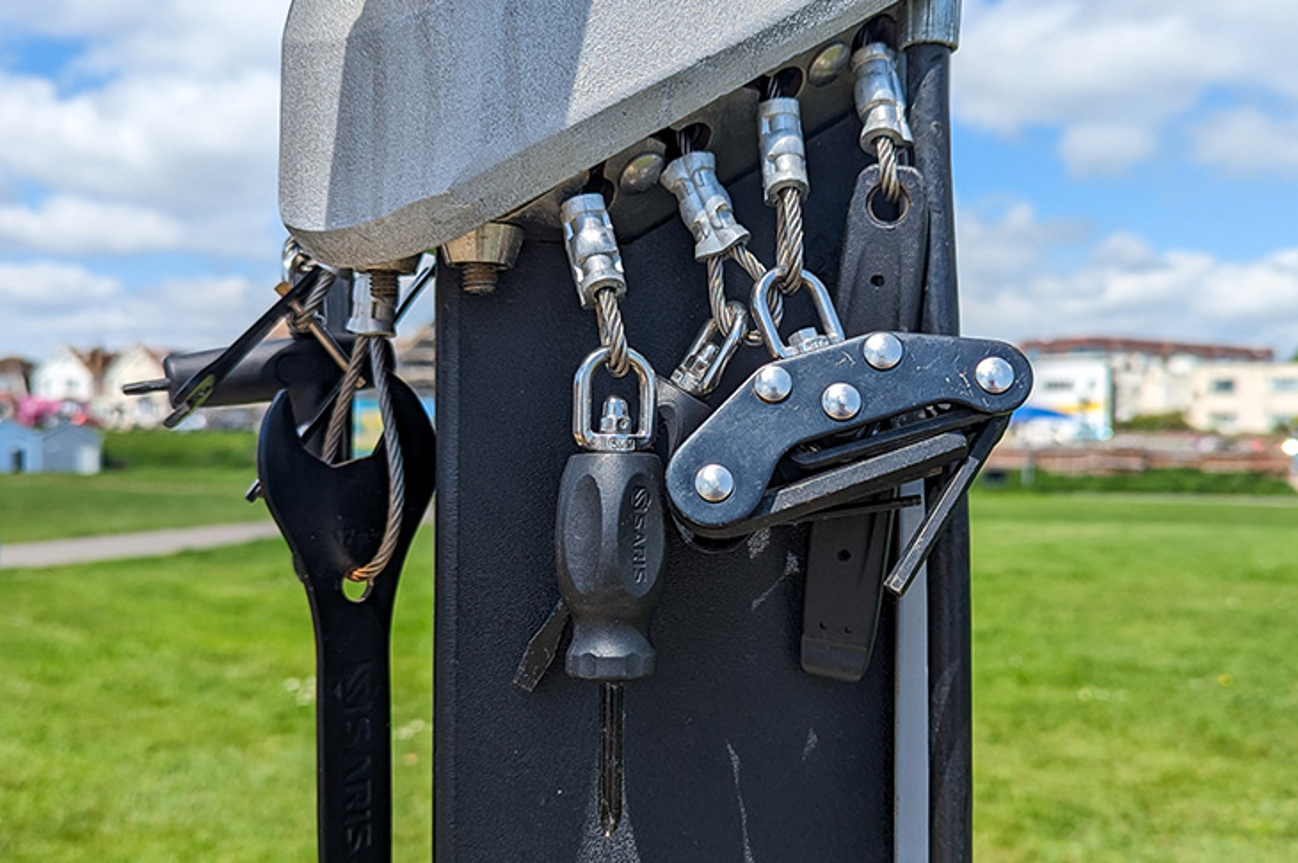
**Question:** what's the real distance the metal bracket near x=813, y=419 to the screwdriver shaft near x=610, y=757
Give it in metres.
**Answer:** 0.110 m

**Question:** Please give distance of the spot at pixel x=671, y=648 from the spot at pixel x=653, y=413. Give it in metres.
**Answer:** 0.088 m

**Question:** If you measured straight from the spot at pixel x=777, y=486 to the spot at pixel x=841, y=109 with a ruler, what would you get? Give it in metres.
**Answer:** 0.129 m

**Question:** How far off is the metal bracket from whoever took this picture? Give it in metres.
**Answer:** 0.486 m

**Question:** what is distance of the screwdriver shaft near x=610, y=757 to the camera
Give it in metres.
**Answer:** 0.505 m

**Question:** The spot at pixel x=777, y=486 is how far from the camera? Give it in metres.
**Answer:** 0.491 m

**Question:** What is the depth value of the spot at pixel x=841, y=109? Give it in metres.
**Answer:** 0.550 m

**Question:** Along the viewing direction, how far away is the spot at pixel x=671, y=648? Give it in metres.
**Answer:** 0.556 m

